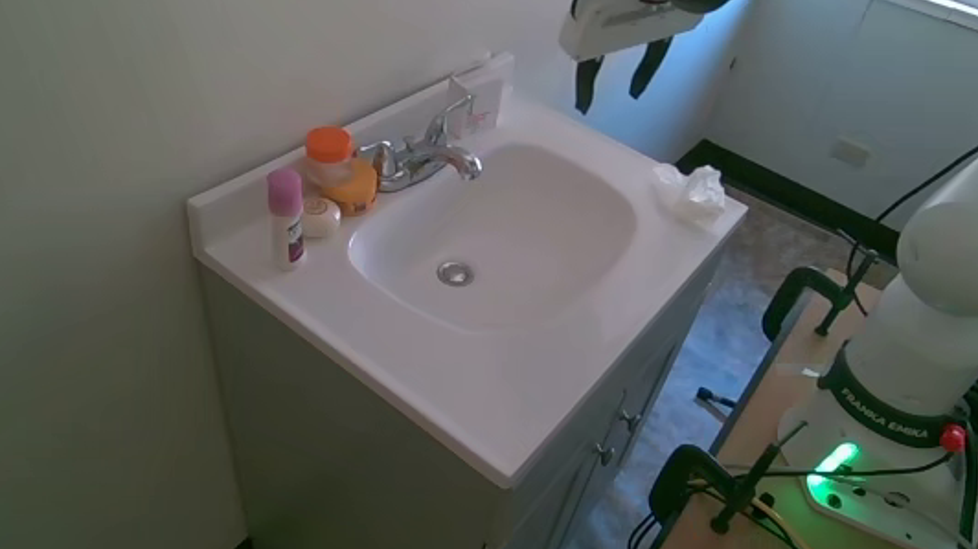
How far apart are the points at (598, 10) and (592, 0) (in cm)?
1.1
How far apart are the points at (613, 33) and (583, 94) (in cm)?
9.6
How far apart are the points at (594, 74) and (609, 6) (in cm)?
10.0
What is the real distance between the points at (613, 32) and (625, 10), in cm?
2.7
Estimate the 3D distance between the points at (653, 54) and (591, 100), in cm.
9.6
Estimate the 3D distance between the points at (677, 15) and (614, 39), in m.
0.092
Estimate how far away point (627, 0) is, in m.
0.790
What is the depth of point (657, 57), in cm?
91.0
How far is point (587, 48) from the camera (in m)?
0.814
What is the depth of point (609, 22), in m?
0.806
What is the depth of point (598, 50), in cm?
82.6
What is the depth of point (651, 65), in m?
0.915
